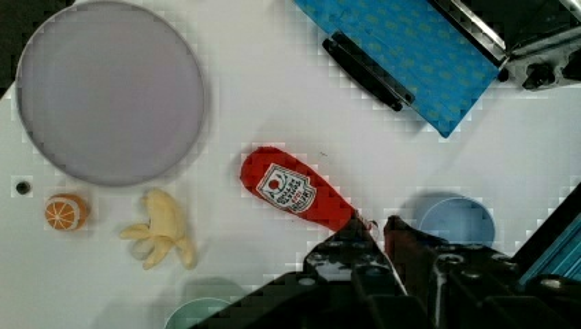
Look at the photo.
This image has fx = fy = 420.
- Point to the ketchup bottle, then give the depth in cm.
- [295, 189], 49 centimeters
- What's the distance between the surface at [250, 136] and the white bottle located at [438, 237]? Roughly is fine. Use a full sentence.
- This photo doesn't show any white bottle.
